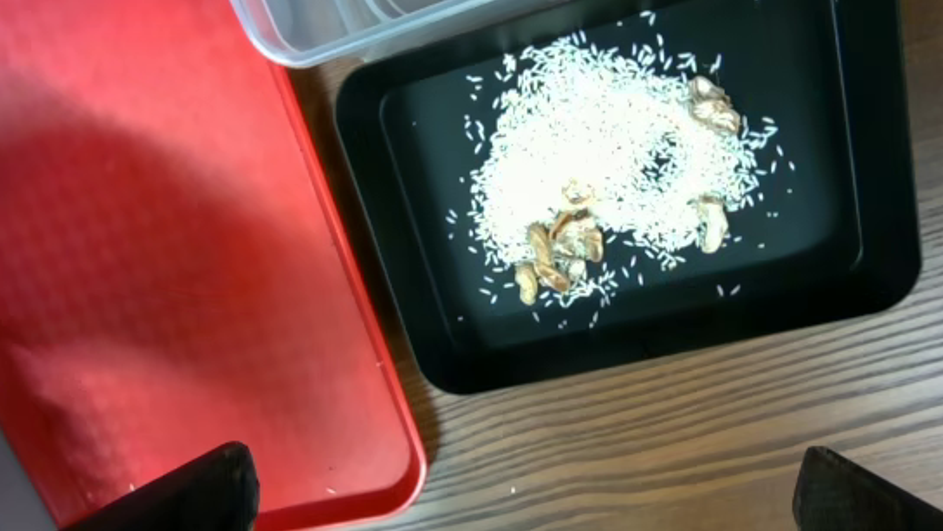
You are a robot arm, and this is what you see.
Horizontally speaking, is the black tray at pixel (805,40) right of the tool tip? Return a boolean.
true
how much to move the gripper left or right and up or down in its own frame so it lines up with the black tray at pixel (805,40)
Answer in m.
right: 0.143m; up: 0.057m
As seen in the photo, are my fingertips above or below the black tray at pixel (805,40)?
below
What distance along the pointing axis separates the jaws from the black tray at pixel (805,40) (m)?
0.239m
